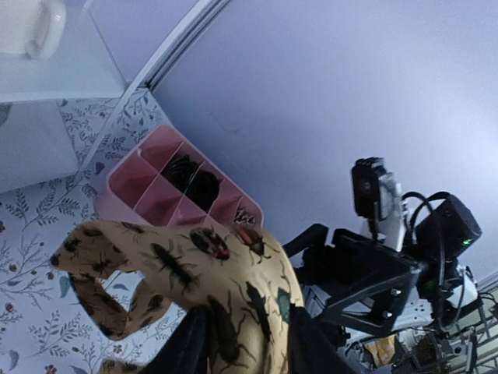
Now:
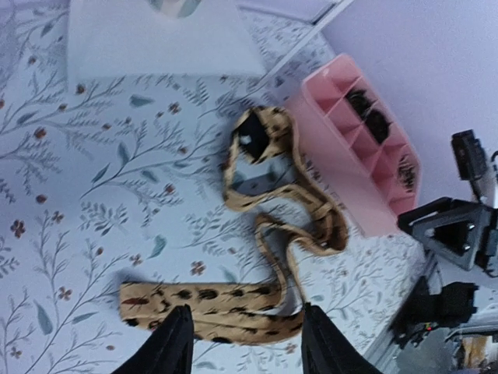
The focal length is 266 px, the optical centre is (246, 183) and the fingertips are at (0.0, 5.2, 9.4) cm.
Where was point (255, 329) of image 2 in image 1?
out of view
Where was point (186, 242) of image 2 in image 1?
[34, 351]
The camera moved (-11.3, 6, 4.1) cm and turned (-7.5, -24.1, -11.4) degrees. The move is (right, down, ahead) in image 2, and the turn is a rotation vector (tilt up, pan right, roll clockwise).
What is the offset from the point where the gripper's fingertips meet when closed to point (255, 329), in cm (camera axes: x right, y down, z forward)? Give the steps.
In image 1: out of view, so can't triangulate
Estimated depth ≈ 27.8 cm
Right of the camera ≈ 1.1 cm
Down from the camera ≈ 17.0 cm
From the fingertips = (right, down, depth) - fingertips = (1.1, 17.0, 27.8) - (0.0, 5.2, 9.4) = (1.1, 11.8, 18.4) cm
If I closed now, would that point be between the fingertips? no
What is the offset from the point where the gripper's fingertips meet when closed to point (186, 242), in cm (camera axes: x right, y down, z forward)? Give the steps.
In image 1: (34, 351)
Lens distortion: too large to triangulate
Estimated depth ≈ 28.2 cm
Right of the camera ≈ -6.6 cm
Down from the camera ≈ 6.5 cm
From the fingertips = (right, down, depth) - fingertips = (-6.6, 6.5, 28.2) - (0.0, 5.2, 9.4) = (-6.6, 1.3, 18.8) cm
If I closed now, would that point be between the fingertips? no
